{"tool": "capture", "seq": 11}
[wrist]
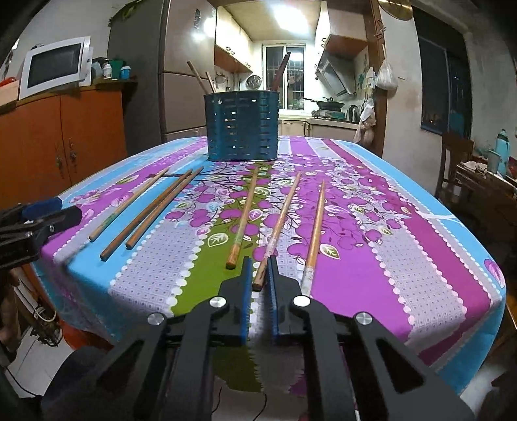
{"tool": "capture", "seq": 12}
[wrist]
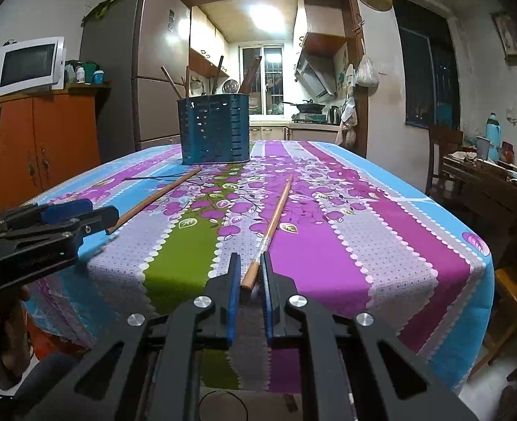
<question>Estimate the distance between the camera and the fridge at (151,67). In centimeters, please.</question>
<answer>About 89 cm.</answer>
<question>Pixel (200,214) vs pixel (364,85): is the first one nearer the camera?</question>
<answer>Yes.</answer>
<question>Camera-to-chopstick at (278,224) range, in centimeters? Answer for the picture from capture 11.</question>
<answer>About 18 cm.</answer>
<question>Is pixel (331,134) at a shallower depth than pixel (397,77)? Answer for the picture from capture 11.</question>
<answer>No.</answer>
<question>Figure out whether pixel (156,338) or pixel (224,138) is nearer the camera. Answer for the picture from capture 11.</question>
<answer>Pixel (156,338).</answer>
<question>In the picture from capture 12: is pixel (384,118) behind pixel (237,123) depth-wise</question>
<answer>Yes.</answer>
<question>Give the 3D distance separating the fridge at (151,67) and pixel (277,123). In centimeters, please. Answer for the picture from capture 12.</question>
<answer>About 245 cm.</answer>
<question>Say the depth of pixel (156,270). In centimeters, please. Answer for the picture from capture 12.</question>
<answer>About 13 cm.</answer>
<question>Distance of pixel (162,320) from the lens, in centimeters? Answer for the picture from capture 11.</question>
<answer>About 6 cm.</answer>
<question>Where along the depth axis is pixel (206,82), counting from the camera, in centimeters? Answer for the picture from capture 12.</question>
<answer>About 310 cm.</answer>
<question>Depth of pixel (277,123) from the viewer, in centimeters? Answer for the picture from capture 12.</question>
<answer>About 310 cm.</answer>
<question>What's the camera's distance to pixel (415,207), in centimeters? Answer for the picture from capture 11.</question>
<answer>About 21 cm.</answer>
